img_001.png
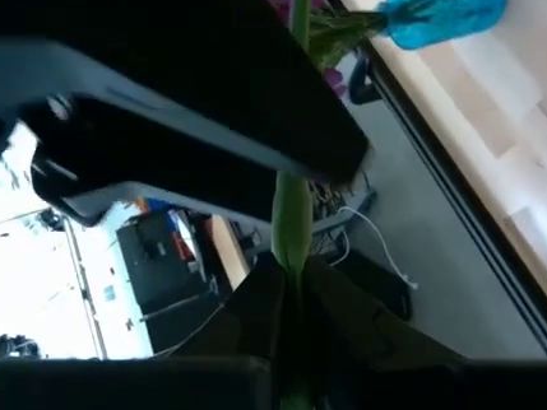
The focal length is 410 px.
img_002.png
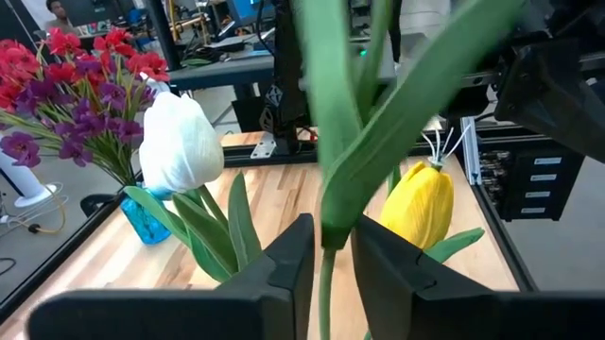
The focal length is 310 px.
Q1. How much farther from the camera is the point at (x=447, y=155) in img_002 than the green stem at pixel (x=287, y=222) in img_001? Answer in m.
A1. 0.52m

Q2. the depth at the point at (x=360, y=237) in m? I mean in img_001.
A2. 2.80m

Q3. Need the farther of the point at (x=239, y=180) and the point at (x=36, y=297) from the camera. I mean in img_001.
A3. the point at (x=36, y=297)

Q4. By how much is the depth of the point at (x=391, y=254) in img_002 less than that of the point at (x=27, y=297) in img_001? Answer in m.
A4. 3.40m

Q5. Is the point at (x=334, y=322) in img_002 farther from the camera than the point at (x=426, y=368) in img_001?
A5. yep

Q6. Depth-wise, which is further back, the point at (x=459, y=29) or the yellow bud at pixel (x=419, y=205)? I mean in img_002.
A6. the yellow bud at pixel (x=419, y=205)

